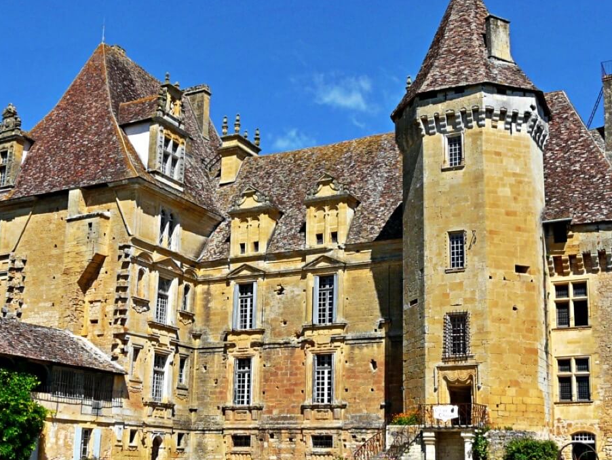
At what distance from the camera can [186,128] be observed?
126ft

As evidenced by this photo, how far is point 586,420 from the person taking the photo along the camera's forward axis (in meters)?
27.2

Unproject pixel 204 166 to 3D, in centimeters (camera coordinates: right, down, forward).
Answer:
(-460, -287, 3849)

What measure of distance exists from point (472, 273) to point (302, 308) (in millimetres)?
7719

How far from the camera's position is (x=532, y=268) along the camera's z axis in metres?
27.3

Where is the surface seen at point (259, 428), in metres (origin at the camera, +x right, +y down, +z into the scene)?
(-1.76, 7.49, 31.33)

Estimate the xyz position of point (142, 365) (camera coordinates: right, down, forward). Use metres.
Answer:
(-6.02, 4.99, 30.70)

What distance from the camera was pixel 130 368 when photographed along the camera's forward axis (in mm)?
30078

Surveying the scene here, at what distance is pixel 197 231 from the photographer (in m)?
35.2

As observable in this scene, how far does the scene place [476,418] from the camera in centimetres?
2519

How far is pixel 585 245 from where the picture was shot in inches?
1112

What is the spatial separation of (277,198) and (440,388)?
1231 cm

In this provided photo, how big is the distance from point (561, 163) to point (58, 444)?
2023 cm

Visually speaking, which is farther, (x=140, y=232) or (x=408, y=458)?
(x=140, y=232)

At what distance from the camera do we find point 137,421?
30.1 metres

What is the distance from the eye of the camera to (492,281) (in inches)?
1047

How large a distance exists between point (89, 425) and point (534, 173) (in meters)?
17.4

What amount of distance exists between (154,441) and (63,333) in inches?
208

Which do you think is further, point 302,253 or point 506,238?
point 302,253

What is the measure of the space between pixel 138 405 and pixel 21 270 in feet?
24.8
